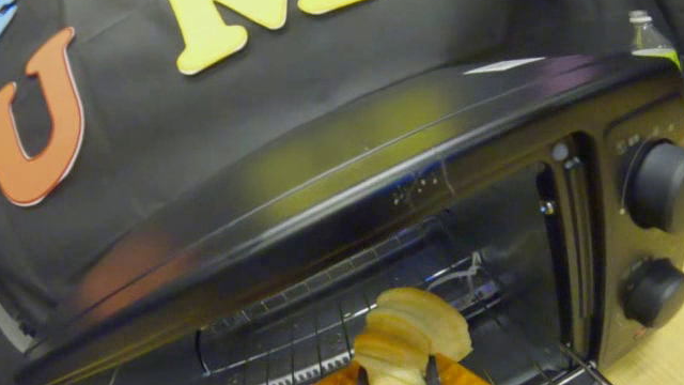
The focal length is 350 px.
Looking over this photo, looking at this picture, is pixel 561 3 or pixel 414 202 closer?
pixel 414 202

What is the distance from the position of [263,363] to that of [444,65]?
50.5cm

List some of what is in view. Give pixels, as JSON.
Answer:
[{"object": "toaster oven", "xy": [389, 159]}, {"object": "wire rack", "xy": [305, 341]}]

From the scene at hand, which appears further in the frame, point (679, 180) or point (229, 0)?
point (229, 0)

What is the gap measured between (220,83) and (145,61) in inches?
5.95

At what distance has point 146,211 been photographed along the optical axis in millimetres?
493

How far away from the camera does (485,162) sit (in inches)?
3.23

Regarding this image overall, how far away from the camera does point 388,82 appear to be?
0.493 metres

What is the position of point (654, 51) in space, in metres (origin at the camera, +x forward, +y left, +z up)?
(0.238, -0.328, 0.203)

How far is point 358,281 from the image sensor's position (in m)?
0.308

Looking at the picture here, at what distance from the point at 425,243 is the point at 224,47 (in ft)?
1.423

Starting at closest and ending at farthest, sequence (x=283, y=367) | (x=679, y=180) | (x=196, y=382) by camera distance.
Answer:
(x=679, y=180)
(x=196, y=382)
(x=283, y=367)

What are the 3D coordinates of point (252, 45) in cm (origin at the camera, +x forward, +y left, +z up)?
(47.4, 14.1, 25.6)

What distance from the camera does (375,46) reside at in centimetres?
48.4

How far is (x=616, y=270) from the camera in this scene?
0.101 meters

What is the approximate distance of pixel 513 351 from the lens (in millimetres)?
168

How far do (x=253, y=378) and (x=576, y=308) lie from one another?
0.233 meters

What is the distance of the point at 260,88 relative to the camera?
0.485 metres
